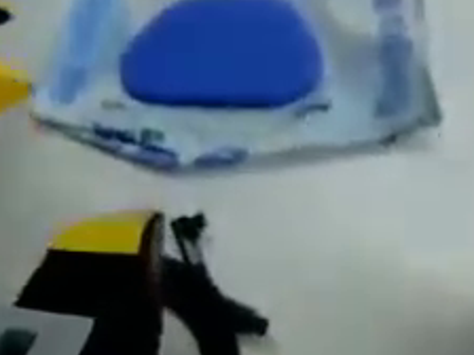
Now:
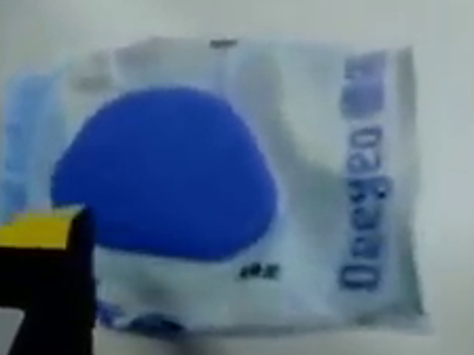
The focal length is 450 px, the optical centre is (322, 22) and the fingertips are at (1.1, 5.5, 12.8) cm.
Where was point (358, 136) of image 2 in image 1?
[386, 21]
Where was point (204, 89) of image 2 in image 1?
out of view
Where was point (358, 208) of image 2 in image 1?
[388, 66]
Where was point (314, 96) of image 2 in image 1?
out of view
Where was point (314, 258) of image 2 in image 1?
[354, 100]
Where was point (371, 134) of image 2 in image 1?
[395, 20]
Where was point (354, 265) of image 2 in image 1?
[386, 100]
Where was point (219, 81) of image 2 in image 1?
out of view
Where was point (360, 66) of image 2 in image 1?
out of view
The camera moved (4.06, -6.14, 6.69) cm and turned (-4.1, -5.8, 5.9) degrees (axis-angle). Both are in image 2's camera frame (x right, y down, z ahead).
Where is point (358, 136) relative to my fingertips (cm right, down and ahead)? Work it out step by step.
Match in image 1: (386, 21)
Lens distortion: small
Corrected for the turn = (386, 21) rotated by (4.1, 5.8, -5.9) degrees = (431, -21)
Parallax in y = -21 − 136 = -157 px
Pixels from centre = -21 − 22 = -43 px
Depth = (focal length × move down − pixels from centre × move ahead) ÷ parallax = (450 × (-6.14) − (-43) × 6.69) ÷ (-157) = (-2763 − (-287.67)) ÷ (-157) = -2475.33 ÷ (-157) = 15.8 cm
Right of the camera = (x − centre x) × depth ÷ focal length = (358 − 322) × 15.8 ÷ 450 = 1.3 cm
Down from the camera = (y − centre y) × depth ÷ focal length = (136 − 22) × 15.8 ÷ 450 = 4.0 cm
From the fingertips = (right, down, depth) − fingertips = (1.3, 4.0, 15.8) − (1.1, 5.5, 12.8) = (0.2, -1.5, 3.0) cm
Would the fingertips close on that exact spot? no
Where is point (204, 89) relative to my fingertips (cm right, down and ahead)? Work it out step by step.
Match in image 1: out of view, so can't triangulate
Depth by eye ≈ 18.7 cm
Right of the camera ≈ -5.1 cm
Down from the camera ≈ 2.9 cm
From the fingertips = (right, down, depth) − fingertips = (-5.1, 2.9, 18.7) − (1.1, 5.5, 12.8) = (-6.2, -2.6, 5.9) cm
Would the fingertips close on that exact spot? no
